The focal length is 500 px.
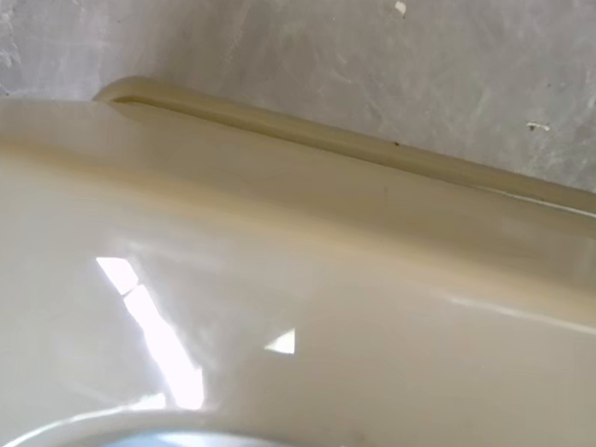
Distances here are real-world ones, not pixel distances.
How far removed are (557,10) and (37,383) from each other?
0.517 ft

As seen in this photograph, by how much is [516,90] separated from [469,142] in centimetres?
2.0

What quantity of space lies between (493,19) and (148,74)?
4.32 inches

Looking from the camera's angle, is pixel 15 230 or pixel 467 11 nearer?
pixel 15 230

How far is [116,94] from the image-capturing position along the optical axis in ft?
0.542

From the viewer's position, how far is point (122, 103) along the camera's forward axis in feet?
0.526

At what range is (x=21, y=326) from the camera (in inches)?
2.94

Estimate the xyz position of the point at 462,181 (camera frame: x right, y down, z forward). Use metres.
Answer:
(0.053, -0.013, 0.157)

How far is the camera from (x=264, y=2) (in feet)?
0.509

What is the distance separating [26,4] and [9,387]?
13.3cm

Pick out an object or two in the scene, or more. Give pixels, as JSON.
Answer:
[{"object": "tissue box", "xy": [370, 304]}]

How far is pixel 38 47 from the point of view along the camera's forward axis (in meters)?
0.167

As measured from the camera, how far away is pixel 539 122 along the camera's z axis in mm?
150

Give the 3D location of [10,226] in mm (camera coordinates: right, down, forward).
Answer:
(-40, 0, 72)

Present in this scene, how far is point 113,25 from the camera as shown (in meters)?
0.163

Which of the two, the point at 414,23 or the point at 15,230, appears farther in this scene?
the point at 414,23

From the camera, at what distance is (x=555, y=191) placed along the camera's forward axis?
153 millimetres
